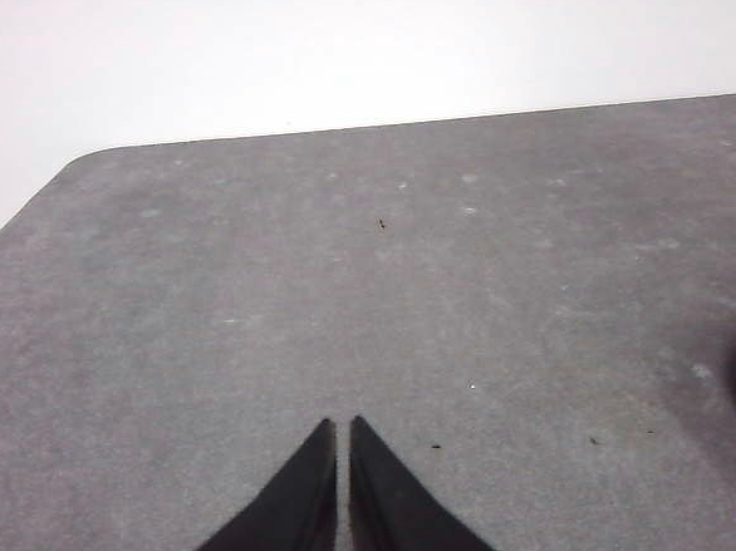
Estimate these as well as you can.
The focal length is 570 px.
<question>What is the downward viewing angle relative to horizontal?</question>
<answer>31°.</answer>
